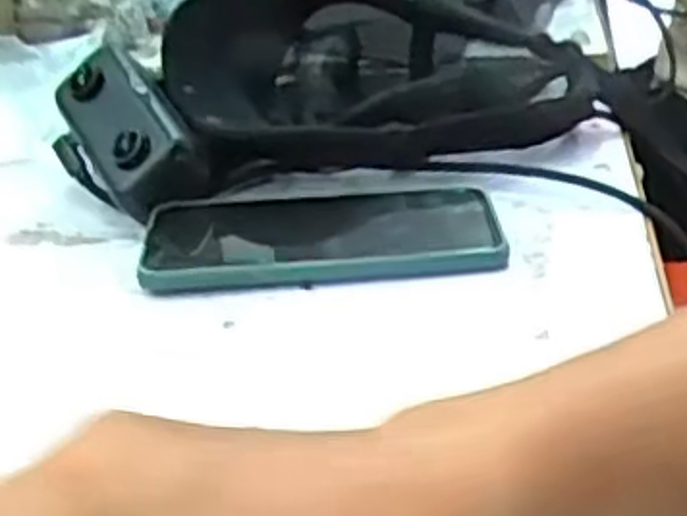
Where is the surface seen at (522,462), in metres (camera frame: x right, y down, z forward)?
(0.038, 0.044, 0.241)

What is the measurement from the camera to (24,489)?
0.741ft

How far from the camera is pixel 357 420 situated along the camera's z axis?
486 mm

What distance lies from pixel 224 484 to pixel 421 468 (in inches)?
1.66

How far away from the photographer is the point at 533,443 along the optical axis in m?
0.244

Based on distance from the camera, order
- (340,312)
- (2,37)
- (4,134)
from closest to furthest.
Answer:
(340,312) < (4,134) < (2,37)

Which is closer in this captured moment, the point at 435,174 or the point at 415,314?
the point at 415,314

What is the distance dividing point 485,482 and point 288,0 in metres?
0.454

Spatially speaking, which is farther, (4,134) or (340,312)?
(4,134)

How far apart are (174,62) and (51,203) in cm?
9.8

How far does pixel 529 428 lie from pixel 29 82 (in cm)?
53.8

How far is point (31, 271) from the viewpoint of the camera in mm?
529

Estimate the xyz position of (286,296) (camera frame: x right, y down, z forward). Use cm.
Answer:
(-2.4, 1.6, 48.1)

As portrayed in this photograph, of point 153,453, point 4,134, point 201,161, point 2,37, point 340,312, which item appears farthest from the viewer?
point 2,37

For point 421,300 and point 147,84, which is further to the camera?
point 147,84

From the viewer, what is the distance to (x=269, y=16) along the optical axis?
0.636 metres

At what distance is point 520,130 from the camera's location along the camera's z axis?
0.595 metres

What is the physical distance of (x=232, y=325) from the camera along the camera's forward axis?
0.463m

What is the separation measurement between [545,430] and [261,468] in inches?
2.49

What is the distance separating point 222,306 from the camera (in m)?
0.474

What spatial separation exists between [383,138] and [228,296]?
5.20 inches

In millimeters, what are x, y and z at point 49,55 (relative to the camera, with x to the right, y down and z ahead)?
(-188, -129, 725)

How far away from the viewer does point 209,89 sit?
59.2 cm
